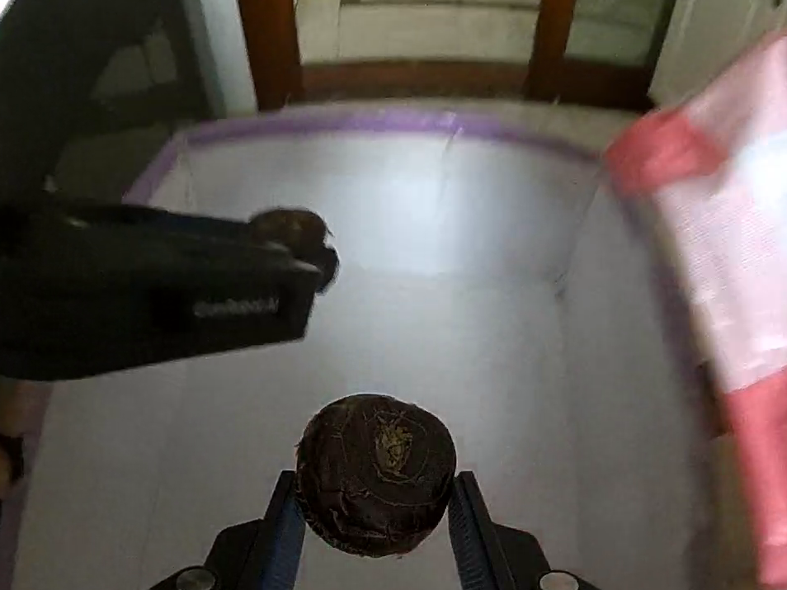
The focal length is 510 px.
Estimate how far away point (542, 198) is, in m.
0.273
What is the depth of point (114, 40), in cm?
7.4
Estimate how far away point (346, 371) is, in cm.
30.3
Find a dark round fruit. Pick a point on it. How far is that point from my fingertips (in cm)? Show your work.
Where the fingertips would meet: pixel (378, 502), depth: about 12.9 cm
Dark round fruit: pixel (374, 457), depth: about 11.0 cm
Ahead = object depth - fingertip depth = 11.0 - 12.9 = -1.9 cm
Right of the fingertips: about -0.1 cm
Down from the fingertips: about -1.6 cm
Straight-line distance = sqrt(ahead^2 + right^2 + down^2) = sqrt((-1.9)^2 + (-0.1)^2 + (-1.6)^2) = 2.5 cm
